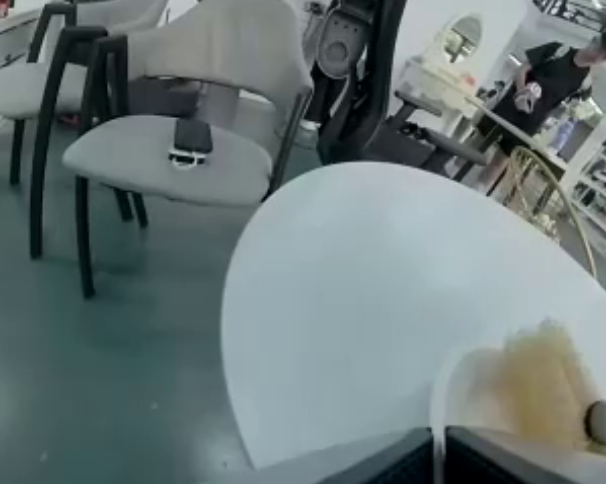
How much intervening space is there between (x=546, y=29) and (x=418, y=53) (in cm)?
342.6

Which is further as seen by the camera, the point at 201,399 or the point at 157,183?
the point at 201,399

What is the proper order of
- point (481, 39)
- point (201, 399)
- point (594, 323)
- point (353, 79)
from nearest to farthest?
point (594, 323)
point (201, 399)
point (353, 79)
point (481, 39)

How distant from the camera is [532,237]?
0.35 metres

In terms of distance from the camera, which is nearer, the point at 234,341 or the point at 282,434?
the point at 282,434

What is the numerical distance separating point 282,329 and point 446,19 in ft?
12.64

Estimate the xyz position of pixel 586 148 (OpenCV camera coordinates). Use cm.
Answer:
(410.8, -164.2, 325.7)

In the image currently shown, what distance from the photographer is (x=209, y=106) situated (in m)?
2.19

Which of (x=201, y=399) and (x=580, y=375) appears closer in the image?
(x=580, y=375)

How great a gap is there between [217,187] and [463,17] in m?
3.65

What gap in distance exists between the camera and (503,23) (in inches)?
110.93

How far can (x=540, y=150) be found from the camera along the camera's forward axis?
3.598 feet

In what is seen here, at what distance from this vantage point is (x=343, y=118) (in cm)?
105.1

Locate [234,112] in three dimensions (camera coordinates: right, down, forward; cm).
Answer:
(-53.5, -93.3, 231.8)

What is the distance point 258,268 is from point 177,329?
2.669ft

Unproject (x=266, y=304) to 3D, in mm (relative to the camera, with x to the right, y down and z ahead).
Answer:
(-21, 34, 173)

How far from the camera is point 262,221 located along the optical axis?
0.715 ft

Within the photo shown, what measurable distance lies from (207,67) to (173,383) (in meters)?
0.83

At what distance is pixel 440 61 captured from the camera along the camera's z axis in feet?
9.82

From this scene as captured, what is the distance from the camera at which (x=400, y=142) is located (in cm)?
104.1

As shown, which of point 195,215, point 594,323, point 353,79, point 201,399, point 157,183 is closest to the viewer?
point 594,323

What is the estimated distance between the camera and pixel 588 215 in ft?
10.62
